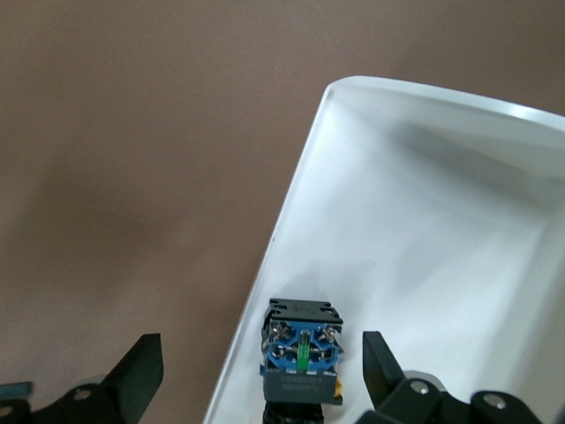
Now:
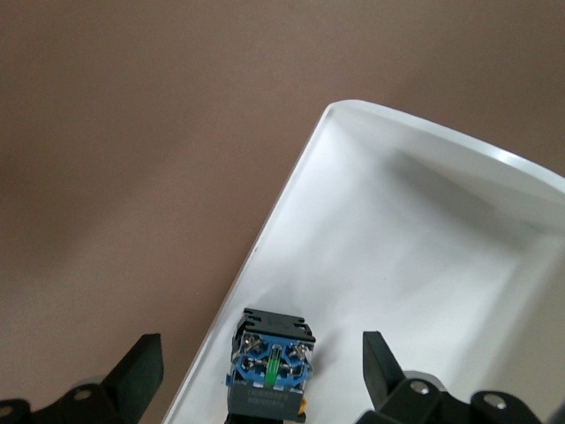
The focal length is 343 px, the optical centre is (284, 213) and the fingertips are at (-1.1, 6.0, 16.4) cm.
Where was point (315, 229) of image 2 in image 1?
[330, 212]
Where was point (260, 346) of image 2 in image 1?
[288, 333]
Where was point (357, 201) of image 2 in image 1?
[369, 180]
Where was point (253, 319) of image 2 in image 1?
[279, 307]
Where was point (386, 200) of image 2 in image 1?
[398, 173]
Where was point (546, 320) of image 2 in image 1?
out of view
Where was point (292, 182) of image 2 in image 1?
[301, 167]
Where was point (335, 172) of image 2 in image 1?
[343, 152]
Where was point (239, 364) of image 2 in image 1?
[270, 352]
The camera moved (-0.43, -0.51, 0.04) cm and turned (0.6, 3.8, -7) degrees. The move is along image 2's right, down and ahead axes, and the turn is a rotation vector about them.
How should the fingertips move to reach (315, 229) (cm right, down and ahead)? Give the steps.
In image 1: (330, 212)
Lens distortion: small
With the camera's turn undone = (330, 212) rotated by (-0.6, -3.8, 7) degrees = (307, 220)
Parallax in y = 220 - 229 = -9 px, too small to triangulate
Estimated depth ≈ 18.1 cm
Right of the camera = (x - centre x) · depth / focal length = (315 - 284) · 18.1 / 343 = 1.6 cm
Down from the camera = (y - centre y) · depth / focal length = (229 - 213) · 18.1 / 343 = 0.8 cm
Offset = (right, down, depth) - fingertips = (1.6, 0.8, 18.1) - (-1.1, 6.0, 16.4) = (2.7, -5.2, 1.7) cm
Is that point where the fingertips would close? no
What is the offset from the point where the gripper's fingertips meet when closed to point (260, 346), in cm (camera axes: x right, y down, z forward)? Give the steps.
In image 1: (288, 333)
Lens distortion: small, but the shift is too small to rely on once the turn is undone
Estimated depth ≈ 16.6 cm
Right of the camera = (x - centre x) · depth / focal length = (260 - 284) · 16.6 / 343 = -1.2 cm
Down from the camera = (y - centre y) · depth / focal length = (346 - 213) · 16.6 / 343 = 6.4 cm
Offset = (right, down, depth) - fingertips = (-1.2, 6.4, 16.6) - (-1.1, 6.0, 16.4) = (-0.1, 0.4, 0.2) cm
Is that point where the fingertips would close? yes
